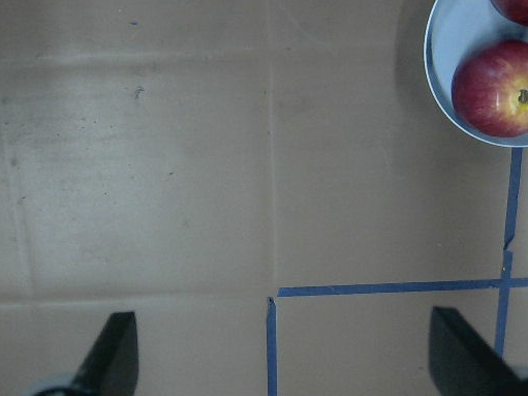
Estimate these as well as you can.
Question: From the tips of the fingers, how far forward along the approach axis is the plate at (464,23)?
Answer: 278 millimeters.

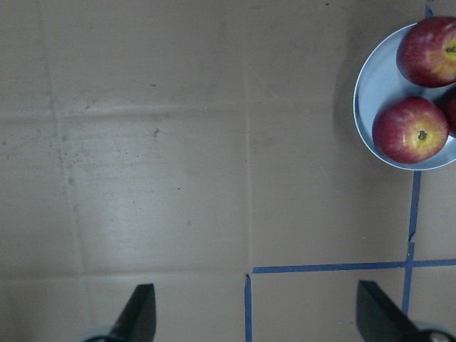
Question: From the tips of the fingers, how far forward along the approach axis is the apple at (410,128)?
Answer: 221 millimeters.

